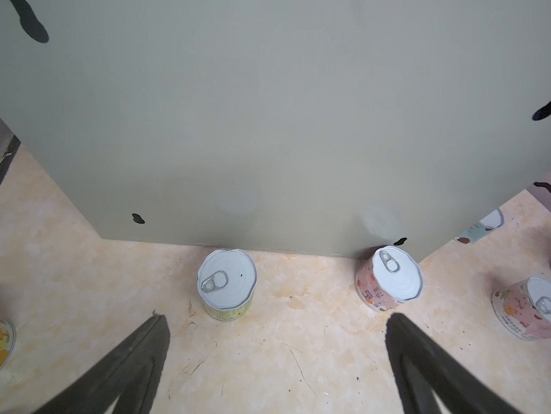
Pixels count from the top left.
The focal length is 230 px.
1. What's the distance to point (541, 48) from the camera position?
15.0 cm.
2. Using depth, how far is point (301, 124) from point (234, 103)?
5.7 cm.
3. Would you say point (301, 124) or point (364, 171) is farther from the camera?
Point (364, 171).
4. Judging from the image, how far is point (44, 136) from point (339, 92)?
26.3 cm.
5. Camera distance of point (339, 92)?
17.3 cm.
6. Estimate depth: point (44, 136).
20.7 cm.
